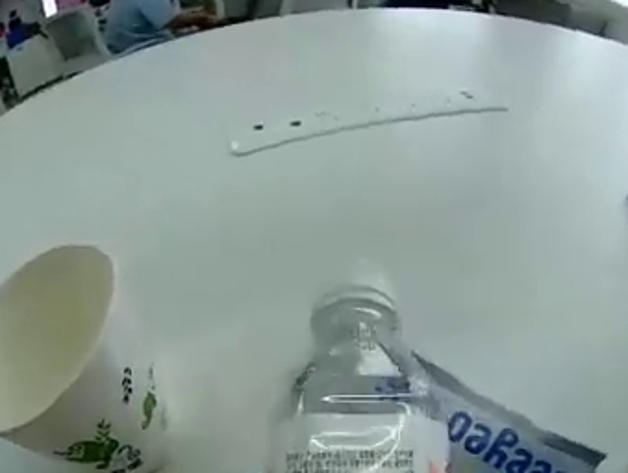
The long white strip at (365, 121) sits 0.346 metres from the camera.
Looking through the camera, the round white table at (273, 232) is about 0.240 metres away.
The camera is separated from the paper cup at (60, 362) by 0.128 metres.
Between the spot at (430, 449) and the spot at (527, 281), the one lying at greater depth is the spot at (527, 281).
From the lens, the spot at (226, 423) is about 0.153 metres away.
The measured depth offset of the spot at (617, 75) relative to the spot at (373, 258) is 0.384 metres.
